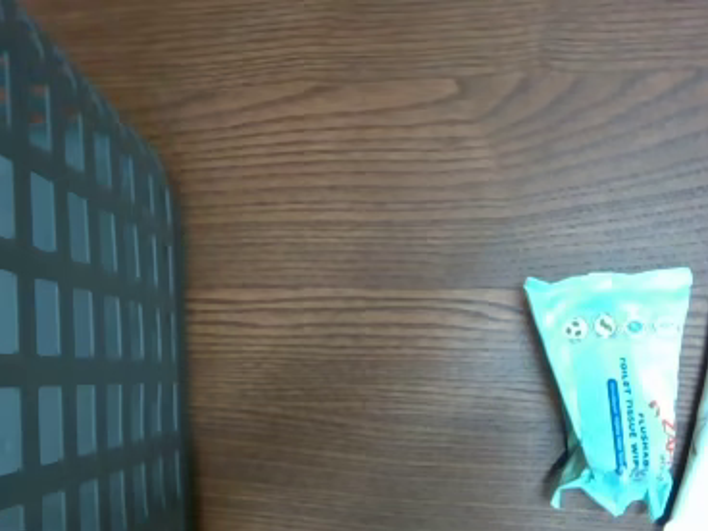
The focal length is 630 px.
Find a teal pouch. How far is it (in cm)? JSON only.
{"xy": [610, 316], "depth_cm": 32.0}
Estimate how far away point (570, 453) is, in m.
0.33
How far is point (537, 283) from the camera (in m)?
0.33
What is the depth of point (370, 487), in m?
0.36
